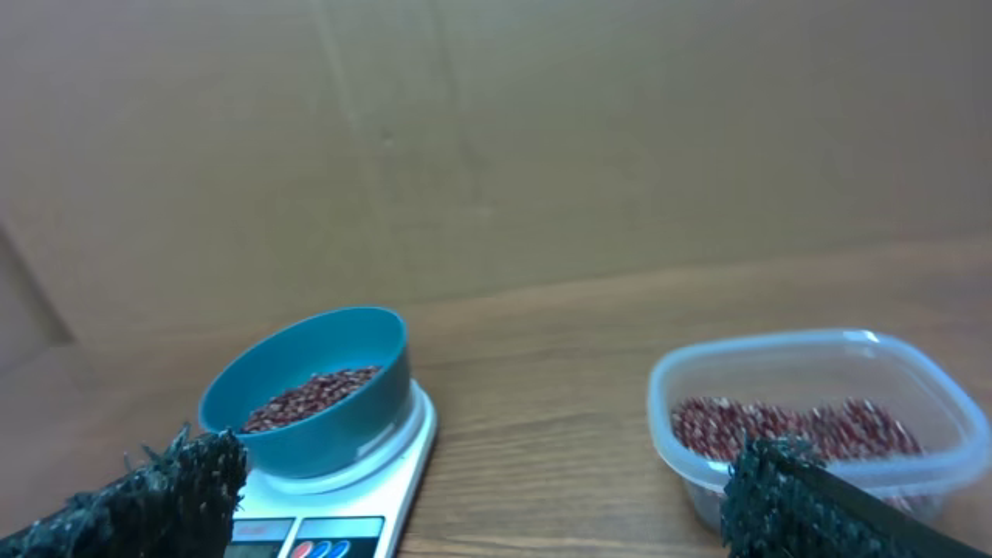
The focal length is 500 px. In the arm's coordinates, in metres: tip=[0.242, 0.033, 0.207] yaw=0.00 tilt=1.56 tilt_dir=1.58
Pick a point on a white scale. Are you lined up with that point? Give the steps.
White scale: pixel (332, 516)
Spot straight below the gripper: below the image
Gap right in the image ≈ -0.170 m
Gap up in the image ≈ 0.180 m
Image right, in the arm's axes = (cos(yaw), sin(yaw)) = (cos(0.00), sin(0.00)) = (1.000, 0.000)
Image up, in the arm's axes = (-sin(yaw), cos(yaw)) = (0.000, 1.000)
Move = gap right * image right + gap up * image up = -0.170 * (1.000, 0.000) + 0.180 * (0.000, 1.000) = (-0.170, 0.180) m
New position = tip + move = (0.242, 0.033) + (-0.170, 0.180) = (0.072, 0.213) m
Distance to move = sqrt((-0.170)^2 + 0.180^2) = 0.248 m
Lined up (within 0.02 m)? 0.248 >= 0.02, so no
